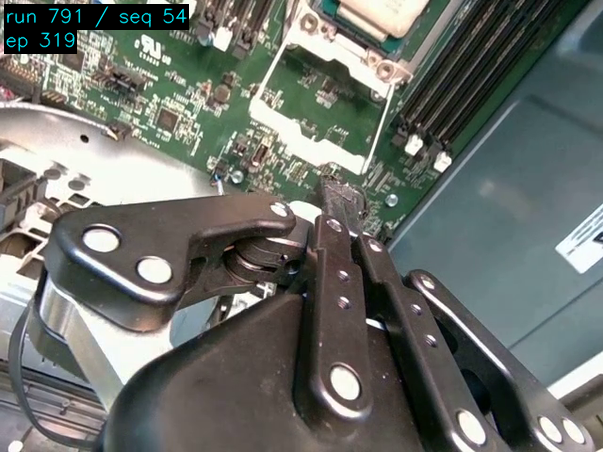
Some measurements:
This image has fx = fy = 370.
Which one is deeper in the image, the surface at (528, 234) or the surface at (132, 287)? surface at (528, 234)
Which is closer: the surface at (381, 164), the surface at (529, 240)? surface at (529, 240)
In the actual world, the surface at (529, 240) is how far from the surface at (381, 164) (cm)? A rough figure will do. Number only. 10
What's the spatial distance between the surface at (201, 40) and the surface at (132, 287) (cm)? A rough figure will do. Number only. 16
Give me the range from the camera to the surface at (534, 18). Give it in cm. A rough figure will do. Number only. 18
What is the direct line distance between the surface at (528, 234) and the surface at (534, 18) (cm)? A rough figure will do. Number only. 11
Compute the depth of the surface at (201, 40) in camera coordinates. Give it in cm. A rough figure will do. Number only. 19
